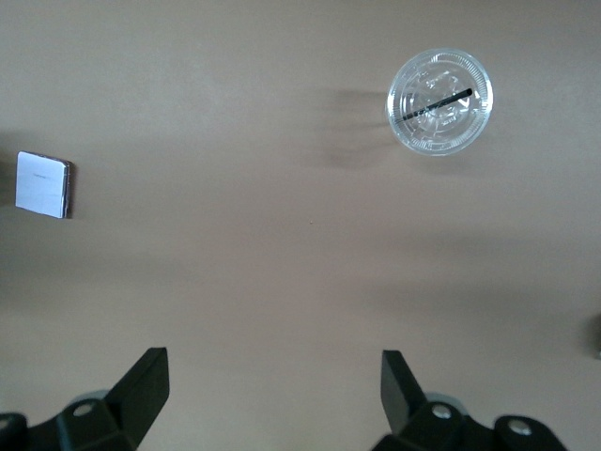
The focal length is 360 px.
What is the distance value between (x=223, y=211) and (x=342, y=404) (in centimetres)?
35.6

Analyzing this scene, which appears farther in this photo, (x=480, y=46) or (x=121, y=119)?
(x=121, y=119)

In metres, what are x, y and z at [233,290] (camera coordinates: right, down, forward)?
(-0.106, 0.097, 0.554)

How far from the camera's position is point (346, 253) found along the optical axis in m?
0.53

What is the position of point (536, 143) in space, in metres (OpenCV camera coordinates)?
(0.309, -0.110, 0.475)

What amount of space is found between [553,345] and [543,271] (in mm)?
117

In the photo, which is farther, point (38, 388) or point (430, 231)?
point (38, 388)

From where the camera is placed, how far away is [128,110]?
51.2 centimetres

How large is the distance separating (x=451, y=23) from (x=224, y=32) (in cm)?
29.2

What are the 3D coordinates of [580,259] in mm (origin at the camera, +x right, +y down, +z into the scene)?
(386, 46, 500)

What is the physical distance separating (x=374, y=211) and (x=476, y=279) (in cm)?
17.7

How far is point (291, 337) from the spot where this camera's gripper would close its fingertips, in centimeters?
41.2

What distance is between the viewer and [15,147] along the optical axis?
1.763ft

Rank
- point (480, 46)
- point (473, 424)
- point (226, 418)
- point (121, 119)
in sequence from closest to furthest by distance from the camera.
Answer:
point (473, 424), point (480, 46), point (121, 119), point (226, 418)

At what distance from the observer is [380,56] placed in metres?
0.47

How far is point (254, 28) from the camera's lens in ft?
1.56

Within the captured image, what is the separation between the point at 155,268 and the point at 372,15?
46.9 centimetres

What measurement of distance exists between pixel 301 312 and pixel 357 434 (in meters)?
0.23

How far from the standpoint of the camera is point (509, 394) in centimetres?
54.7

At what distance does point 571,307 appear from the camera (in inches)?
20.25

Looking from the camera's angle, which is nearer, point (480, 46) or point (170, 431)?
point (480, 46)

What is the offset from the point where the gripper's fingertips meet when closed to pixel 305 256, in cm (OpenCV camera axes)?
(1.5, -1.6, 36.9)

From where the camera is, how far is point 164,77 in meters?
0.50

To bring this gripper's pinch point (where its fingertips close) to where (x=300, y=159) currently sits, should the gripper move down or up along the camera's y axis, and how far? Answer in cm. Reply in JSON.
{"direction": "up", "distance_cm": 15.4}

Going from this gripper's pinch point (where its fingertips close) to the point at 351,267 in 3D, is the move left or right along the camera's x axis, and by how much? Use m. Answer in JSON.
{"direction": "right", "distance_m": 0.082}

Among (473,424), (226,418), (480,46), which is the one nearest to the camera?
(473,424)

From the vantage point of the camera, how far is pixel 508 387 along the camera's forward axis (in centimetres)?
54.6
